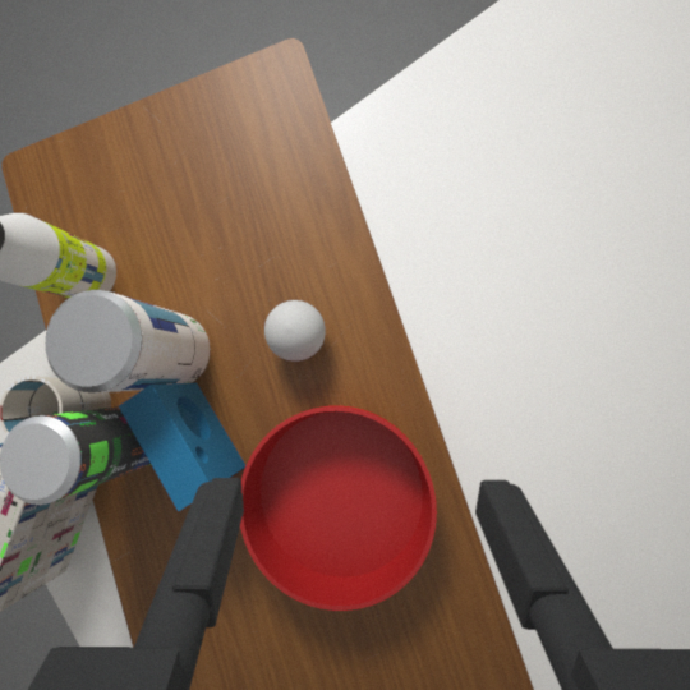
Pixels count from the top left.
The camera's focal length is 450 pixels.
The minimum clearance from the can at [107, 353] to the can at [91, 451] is 1.7cm.
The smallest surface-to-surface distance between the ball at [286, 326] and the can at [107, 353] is 5.6cm.
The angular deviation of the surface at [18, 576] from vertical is 0 deg.
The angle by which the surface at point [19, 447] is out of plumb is 90 deg.
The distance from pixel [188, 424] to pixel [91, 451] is 8.5cm.
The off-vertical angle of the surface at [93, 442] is 0 deg.
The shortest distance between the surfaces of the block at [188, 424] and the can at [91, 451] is 0.5cm.
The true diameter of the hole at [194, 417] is 4.0cm.
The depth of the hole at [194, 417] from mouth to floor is 0.9cm.
